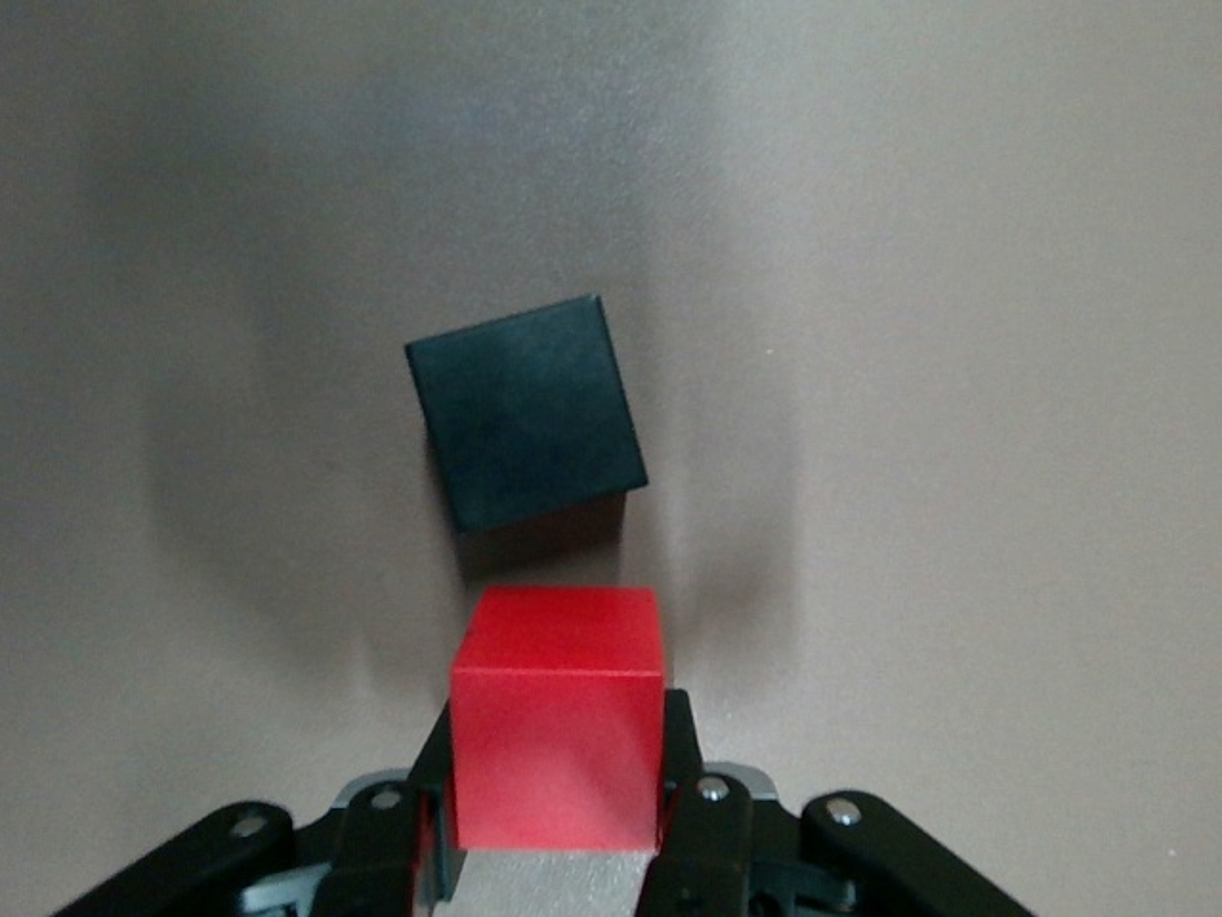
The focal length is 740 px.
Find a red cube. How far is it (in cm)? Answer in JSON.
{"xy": [558, 677], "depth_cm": 12.2}
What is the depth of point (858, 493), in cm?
16.6
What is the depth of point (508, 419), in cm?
12.3
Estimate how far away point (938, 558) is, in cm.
16.9
